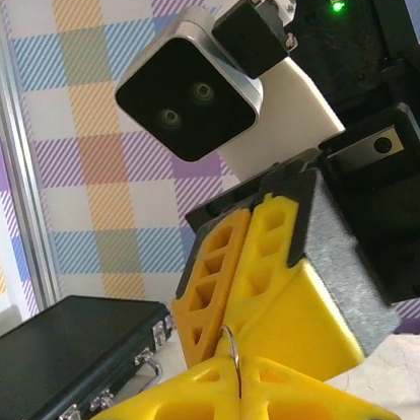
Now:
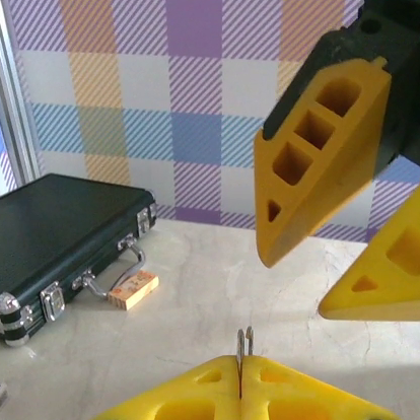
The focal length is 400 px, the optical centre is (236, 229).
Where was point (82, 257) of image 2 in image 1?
[100, 376]
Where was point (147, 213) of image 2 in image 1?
[163, 325]
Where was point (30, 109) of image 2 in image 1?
[52, 237]
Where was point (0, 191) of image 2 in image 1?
[23, 317]
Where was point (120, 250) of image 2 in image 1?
[137, 365]
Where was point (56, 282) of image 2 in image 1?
[74, 405]
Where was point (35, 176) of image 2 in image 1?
[55, 299]
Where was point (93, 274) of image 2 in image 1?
[111, 393]
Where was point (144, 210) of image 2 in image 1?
[159, 323]
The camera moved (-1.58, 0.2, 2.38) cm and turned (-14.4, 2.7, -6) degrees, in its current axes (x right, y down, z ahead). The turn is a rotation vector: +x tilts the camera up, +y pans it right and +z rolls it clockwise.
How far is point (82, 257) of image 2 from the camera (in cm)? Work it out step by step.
In image 1: (100, 376)
Lens distortion: small
Without the rotation = (100, 376) rotated by (14.4, -2.7, 6) degrees = (77, 256)
Parallax in x = 77 − 82 = -5 px, too small to triangulate
Depth by eye ≈ 47.0 cm
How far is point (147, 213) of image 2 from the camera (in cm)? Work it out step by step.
In image 1: (163, 325)
Lens distortion: small
Without the rotation = (163, 325) rotated by (14.4, -2.7, 6) degrees = (141, 214)
Parallax in x = 141 − 147 = -6 px, too small to triangulate
Depth by eye ≈ 60.2 cm
